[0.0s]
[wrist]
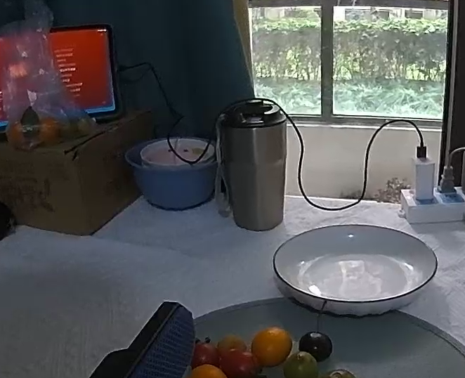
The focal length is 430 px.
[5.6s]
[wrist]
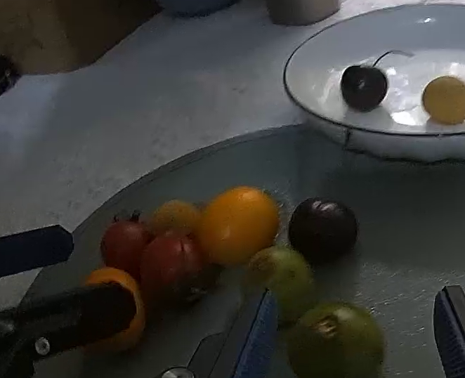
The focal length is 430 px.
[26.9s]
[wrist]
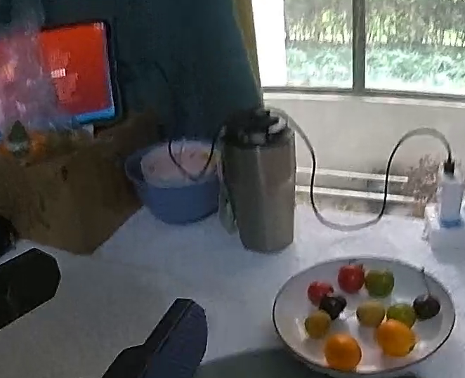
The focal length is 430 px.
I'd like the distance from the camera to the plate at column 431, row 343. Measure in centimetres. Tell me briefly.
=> Roughly 34.7 cm.
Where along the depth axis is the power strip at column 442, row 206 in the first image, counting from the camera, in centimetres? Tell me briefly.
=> The power strip at column 442, row 206 in the first image sits about 55.7 cm away.
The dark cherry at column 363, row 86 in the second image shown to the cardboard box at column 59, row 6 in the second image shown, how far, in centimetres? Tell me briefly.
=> Approximately 35.3 cm.
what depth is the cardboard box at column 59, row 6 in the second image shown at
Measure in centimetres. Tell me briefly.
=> I'd say 41.2 cm.
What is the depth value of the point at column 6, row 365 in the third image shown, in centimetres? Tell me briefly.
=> Depth: 40.7 cm.
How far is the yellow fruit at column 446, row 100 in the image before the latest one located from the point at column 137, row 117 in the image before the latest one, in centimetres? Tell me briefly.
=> ~23.4 cm
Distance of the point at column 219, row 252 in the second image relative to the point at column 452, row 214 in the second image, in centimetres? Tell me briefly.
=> About 10.3 cm.
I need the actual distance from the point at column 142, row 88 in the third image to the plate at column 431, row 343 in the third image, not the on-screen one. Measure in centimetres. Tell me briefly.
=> Best guess: 59.3 cm.
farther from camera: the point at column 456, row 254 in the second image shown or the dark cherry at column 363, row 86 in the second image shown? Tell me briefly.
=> The dark cherry at column 363, row 86 in the second image shown, it's more distant.
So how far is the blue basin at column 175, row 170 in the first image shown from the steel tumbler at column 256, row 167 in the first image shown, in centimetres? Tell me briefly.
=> roughly 12.8 cm
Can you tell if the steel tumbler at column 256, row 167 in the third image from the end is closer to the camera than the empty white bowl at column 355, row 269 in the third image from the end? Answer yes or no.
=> no
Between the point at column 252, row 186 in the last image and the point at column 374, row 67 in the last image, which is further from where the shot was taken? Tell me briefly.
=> Probably the point at column 374, row 67 in the last image.
